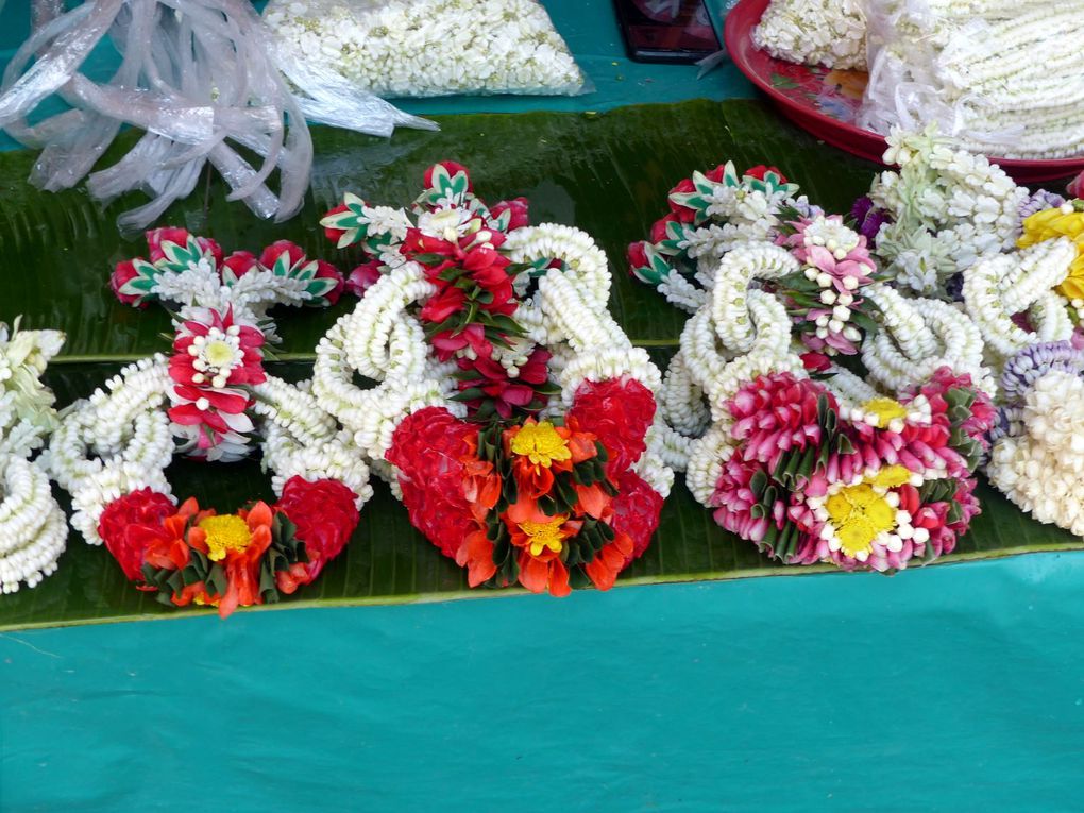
- What depth does the camera see the red and white garland at (x=495, y=387) at?
- 0.773 m
- What's the distance to point (x=895, y=340) from the camera position?
- 0.811 m
- Next, the distance between the red flower cluster at (x=530, y=529) and the red and white garland at (x=495, y=387).
- 0.095 m
- Would you say point (x=195, y=522) is behind point (x=980, y=120), depth-wise, from the camera's view? True or false?
- False
- Compute the depth of the yellow marigold flower at (x=860, y=517) in camera coordinates.
- 0.739 m
- Taking 0.3 m as the threshold, is the red flower cluster at (x=530, y=529) beyond it from the camera? True or false?
- True
- i need the depth for point (x=333, y=375)
- 0.758 m
- Report the point-to-point distance between point (x=895, y=340) and the yellow marigold flower at (x=860, y=517).
- 0.116 m
